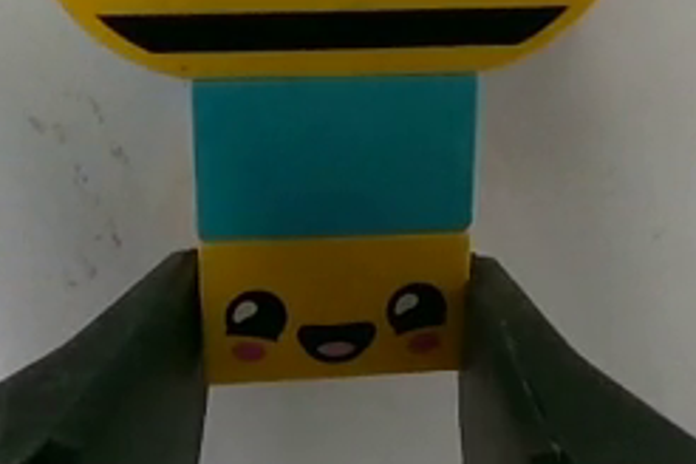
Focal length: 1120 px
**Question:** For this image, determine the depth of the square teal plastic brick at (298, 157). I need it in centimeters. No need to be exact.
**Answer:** 12

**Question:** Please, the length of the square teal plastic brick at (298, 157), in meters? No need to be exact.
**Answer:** 0.03

